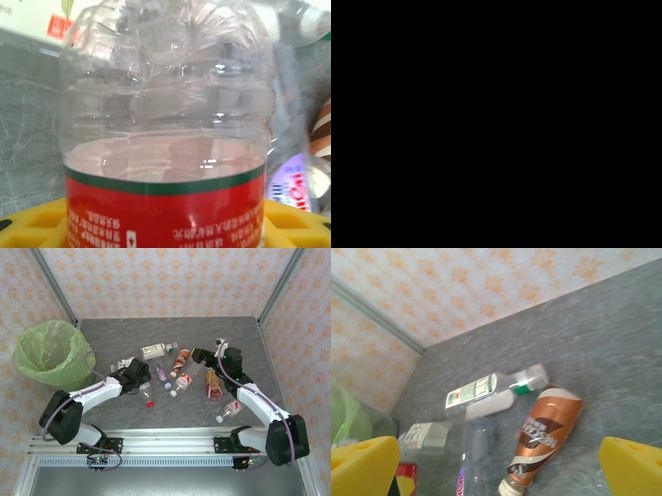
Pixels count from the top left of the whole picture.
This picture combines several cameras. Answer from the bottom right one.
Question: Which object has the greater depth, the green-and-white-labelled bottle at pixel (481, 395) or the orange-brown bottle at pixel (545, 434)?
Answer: green-and-white-labelled bottle

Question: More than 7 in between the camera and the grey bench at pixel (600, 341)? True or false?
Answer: True

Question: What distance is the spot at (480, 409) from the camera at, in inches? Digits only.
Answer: 14.5

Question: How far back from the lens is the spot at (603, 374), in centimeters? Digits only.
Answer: 30.7

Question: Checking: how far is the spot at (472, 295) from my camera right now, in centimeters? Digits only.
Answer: 57.1

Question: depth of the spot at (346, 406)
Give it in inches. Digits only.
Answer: 18.7

